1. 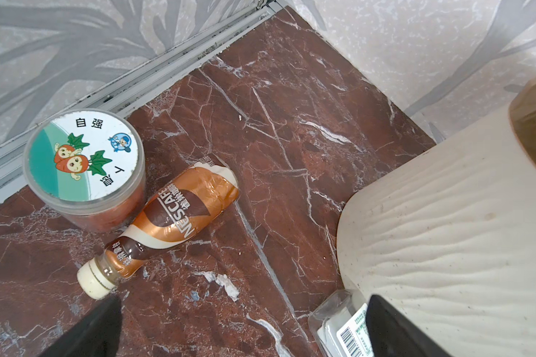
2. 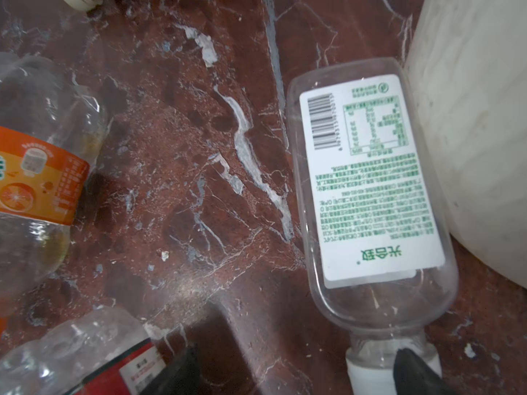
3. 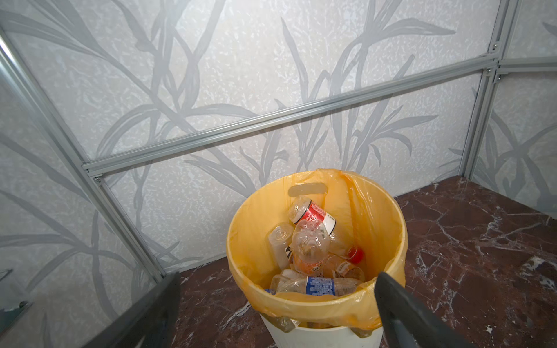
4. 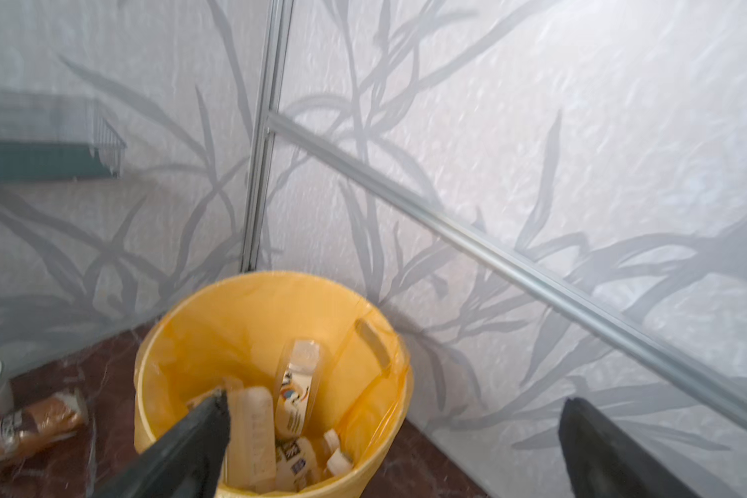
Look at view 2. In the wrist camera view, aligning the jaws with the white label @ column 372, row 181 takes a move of 4.0 centimeters right and 4.9 centimeters up.
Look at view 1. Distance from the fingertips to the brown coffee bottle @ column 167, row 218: 15.2 centimeters.
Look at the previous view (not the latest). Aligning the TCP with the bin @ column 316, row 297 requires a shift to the right.
